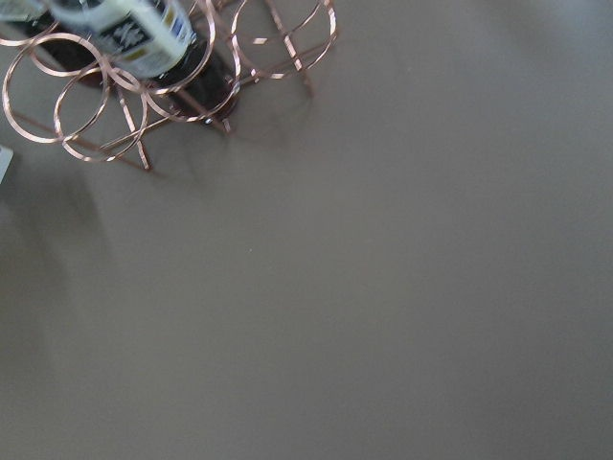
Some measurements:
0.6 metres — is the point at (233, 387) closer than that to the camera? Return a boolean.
true
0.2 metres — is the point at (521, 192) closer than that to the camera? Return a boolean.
false
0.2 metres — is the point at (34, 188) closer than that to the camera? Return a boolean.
false
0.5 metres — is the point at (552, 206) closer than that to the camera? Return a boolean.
true
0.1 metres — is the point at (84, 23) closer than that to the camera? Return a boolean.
false
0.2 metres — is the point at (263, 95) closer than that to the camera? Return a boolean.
false
